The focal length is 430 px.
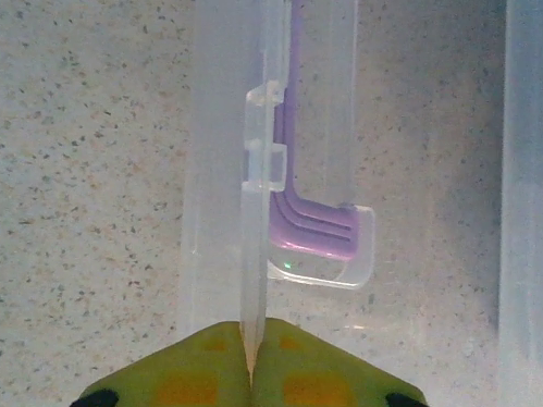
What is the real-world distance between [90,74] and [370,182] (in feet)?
0.500

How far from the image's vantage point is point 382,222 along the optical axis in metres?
0.229

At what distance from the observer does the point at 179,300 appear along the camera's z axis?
209 mm

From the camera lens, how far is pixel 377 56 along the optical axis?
0.748ft

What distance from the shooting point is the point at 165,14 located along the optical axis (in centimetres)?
20.7

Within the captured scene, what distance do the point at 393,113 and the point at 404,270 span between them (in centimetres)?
8.4

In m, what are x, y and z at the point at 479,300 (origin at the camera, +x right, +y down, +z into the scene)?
(0.114, 0.053, 0.240)

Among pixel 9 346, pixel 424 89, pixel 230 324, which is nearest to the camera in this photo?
pixel 230 324

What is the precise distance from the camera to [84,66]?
0.199 metres

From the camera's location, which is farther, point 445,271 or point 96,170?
point 445,271

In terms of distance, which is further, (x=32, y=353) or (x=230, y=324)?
(x=32, y=353)

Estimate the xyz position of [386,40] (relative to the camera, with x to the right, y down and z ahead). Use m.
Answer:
(0.062, -0.088, 0.229)

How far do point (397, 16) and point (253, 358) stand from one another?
0.704 feet

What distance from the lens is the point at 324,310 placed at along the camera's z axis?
0.224 metres

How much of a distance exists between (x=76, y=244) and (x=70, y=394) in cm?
7.2

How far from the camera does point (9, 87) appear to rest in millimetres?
193

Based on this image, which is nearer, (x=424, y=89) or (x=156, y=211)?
(x=156, y=211)

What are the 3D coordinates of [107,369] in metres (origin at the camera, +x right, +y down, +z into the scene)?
(-0.080, 0.081, 0.203)

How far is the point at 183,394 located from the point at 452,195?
0.206m

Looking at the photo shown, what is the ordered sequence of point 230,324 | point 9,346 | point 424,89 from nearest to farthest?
point 230,324
point 9,346
point 424,89

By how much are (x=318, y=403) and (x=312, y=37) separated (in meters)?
0.196

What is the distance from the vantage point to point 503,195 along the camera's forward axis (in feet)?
0.798

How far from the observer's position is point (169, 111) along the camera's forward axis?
20.7cm
